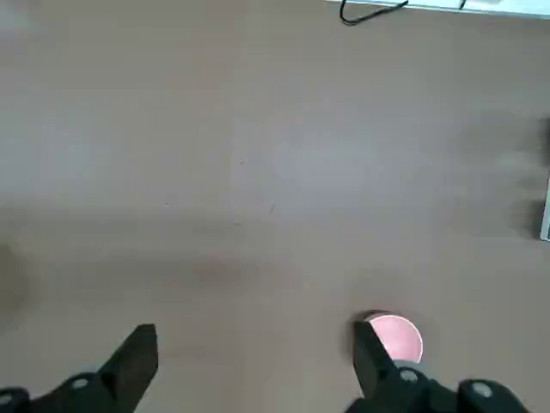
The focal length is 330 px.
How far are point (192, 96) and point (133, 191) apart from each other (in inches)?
8.01

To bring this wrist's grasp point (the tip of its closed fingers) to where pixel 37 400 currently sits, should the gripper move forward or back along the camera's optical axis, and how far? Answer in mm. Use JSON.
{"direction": "back", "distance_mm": 58}

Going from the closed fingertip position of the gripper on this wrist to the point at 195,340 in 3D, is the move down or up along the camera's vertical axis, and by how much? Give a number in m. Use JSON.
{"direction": "down", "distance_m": 0.195}

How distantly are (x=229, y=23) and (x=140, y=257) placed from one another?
1.497 ft

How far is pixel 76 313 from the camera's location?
618 millimetres

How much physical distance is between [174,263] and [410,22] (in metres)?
0.618

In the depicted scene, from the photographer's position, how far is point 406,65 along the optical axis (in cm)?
60.6

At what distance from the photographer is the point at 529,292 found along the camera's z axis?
635mm

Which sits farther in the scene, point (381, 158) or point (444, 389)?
point (381, 158)

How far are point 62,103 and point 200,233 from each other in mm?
342

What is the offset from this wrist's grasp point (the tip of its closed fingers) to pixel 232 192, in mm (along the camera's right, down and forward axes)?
(-72, -83, 456)

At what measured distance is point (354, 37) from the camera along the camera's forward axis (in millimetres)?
601

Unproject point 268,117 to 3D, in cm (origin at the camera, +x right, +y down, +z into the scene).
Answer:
(-1.4, -16.5, 60.5)

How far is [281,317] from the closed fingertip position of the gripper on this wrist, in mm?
497

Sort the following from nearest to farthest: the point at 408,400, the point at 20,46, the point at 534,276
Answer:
the point at 408,400
the point at 20,46
the point at 534,276

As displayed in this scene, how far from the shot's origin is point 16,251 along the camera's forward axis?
0.609m

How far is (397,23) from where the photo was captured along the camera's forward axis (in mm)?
602

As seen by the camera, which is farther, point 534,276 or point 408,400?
point 534,276

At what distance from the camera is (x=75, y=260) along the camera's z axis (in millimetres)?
613

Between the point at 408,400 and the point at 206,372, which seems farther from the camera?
the point at 206,372

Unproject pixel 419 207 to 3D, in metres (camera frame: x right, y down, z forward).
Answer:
(0.269, 0.000, 0.621)

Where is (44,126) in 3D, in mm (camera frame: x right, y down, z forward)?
(-420, -148, 597)

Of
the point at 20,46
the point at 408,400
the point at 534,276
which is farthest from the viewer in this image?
the point at 534,276

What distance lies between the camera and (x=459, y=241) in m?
0.626

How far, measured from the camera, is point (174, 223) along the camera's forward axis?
613mm

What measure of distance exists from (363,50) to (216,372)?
2.170ft

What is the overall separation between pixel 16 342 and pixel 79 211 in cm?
27.4
